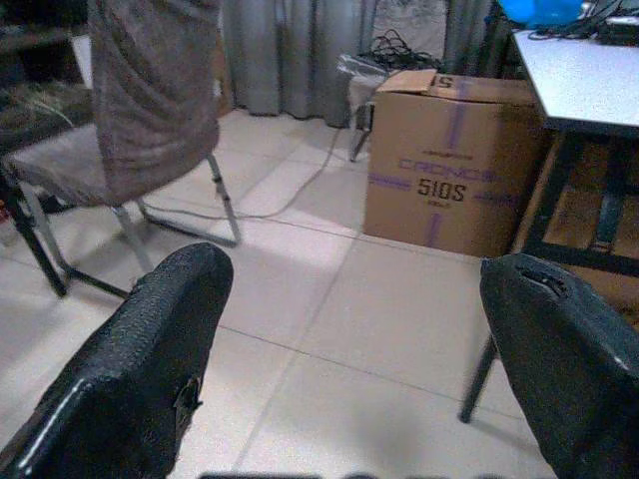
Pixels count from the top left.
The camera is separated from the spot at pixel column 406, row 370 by 1.010 m.
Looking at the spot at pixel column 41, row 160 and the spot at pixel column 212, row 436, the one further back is the spot at pixel column 41, row 160.
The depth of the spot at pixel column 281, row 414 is 0.925 m.
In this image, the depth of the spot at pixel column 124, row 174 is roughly 0.939 m.
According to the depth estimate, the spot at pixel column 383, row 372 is 1.007 m from the camera.
